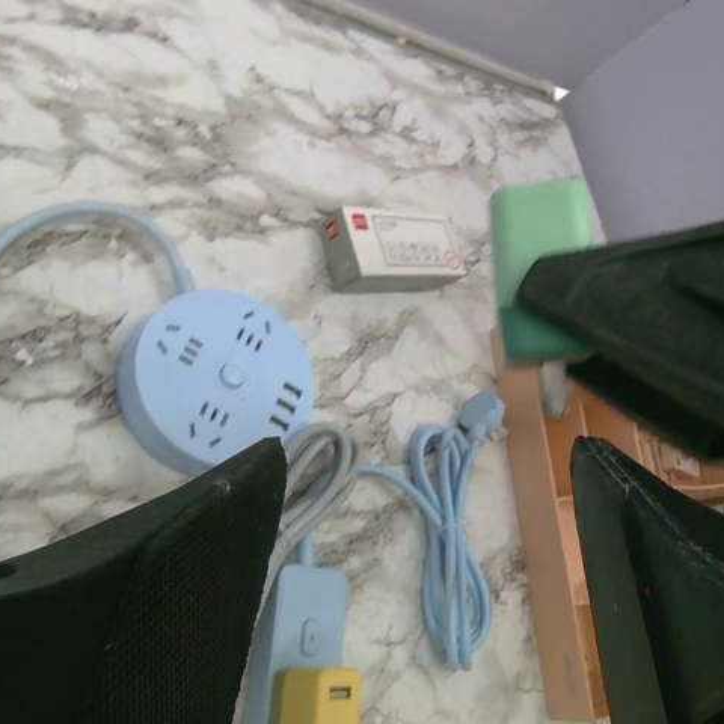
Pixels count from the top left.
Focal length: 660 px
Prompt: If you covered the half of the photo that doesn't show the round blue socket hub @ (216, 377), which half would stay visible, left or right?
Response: left

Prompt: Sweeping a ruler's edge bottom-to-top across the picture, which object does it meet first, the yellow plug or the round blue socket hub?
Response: the yellow plug

